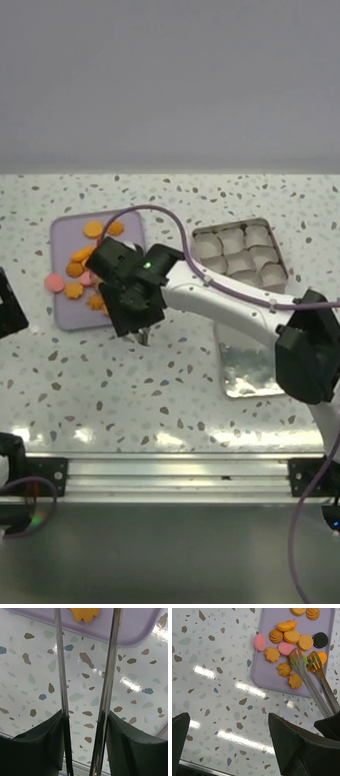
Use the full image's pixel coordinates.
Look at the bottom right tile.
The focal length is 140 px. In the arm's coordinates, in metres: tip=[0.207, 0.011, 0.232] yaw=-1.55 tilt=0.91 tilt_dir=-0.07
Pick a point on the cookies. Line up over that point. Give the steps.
Cookies: pixel (292, 636)
Spot straight below the gripper: (222, 707)
Gap right in the image ≈ 0.194 m
Gap up in the image ≈ 0.199 m
Image right, in the arm's axes = (cos(yaw), sin(yaw)) = (cos(-1.55), sin(-1.55)) = (0.021, -1.000)
Image up, in the arm's axes = (-sin(yaw), cos(yaw)) = (1.000, 0.021)
Move = gap right × image right + gap up × image up = 0.194 × (0.021, -1.000) + 0.199 × (1.000, 0.021) = (0.203, -0.190) m
Goal = tip + move = (0.207, 0.011) + (0.203, -0.190) = (0.410, -0.179) m
Distance to move = √(0.203² + (-0.190)²) = 0.278 m
Lined up to begin with (within 0.02 m)? 0.278 ≥ 0.02, so no
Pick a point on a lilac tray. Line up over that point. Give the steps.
Lilac tray: pixel (268, 674)
Spot straight below the gripper: (222, 707)
Gap right in the image ≈ 0.131 m
Gap up in the image ≈ 0.093 m
Image right, in the arm's axes = (cos(yaw), sin(yaw)) = (cos(-1.55), sin(-1.55)) = (0.021, -1.000)
Image up, in the arm's axes = (-sin(yaw), cos(yaw)) = (1.000, 0.021)
Move = gap right × image right + gap up × image up = 0.131 × (0.021, -1.000) + 0.093 × (1.000, 0.021) = (0.096, -0.129) m
Goal = tip + move = (0.207, 0.011) + (0.096, -0.129) = (0.303, -0.118) m
Distance to move = √(0.096² + (-0.129)²) = 0.161 m
Lined up to begin with (within 0.02 m)? 0.161 ≥ 0.02, so no
